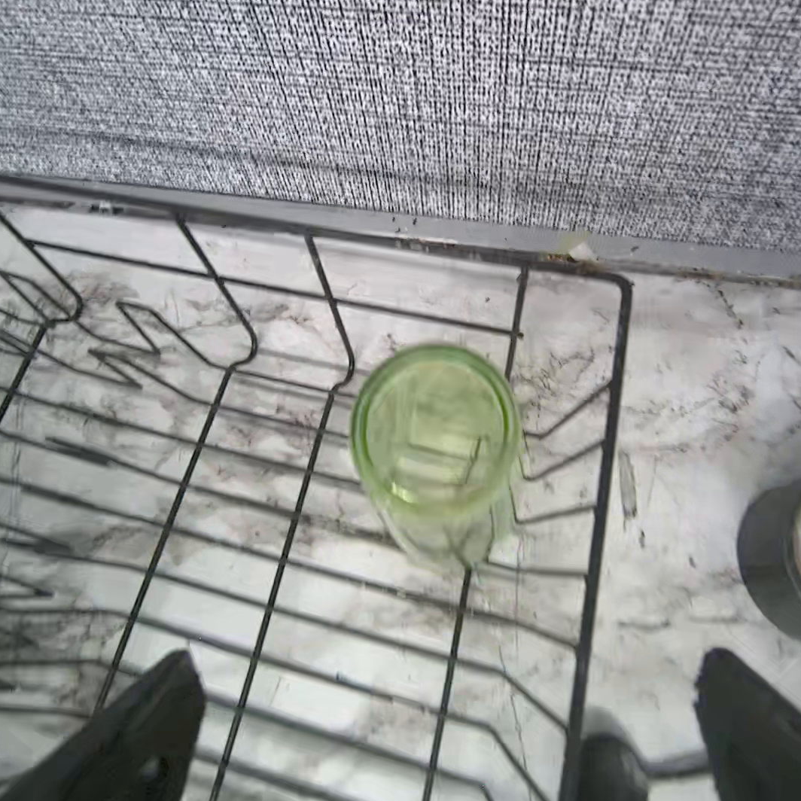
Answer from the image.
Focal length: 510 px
distance from fingertips to the tall translucent green cup located at (435, 437)	8.7 centimeters
